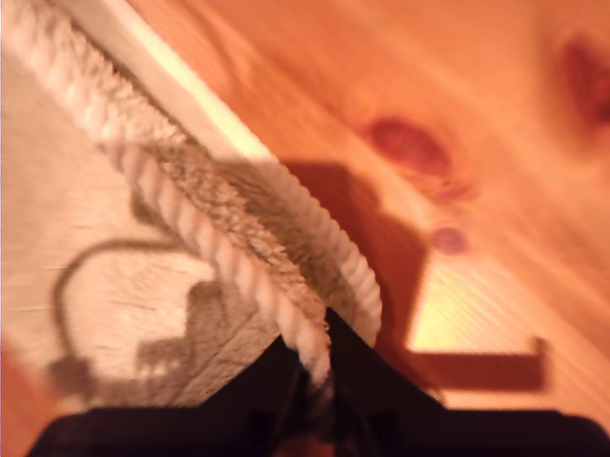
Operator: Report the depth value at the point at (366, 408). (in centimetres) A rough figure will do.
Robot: The depth is 8 cm.
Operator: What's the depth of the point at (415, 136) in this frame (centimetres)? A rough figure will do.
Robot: The point at (415, 136) sits about 18 cm away.
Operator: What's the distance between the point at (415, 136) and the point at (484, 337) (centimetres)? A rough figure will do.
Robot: 8 cm or so.
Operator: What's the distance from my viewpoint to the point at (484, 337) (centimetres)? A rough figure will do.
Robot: It's roughly 17 cm from the lens.
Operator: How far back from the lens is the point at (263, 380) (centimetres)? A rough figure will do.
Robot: About 9 cm.
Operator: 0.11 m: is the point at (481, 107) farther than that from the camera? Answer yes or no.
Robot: yes
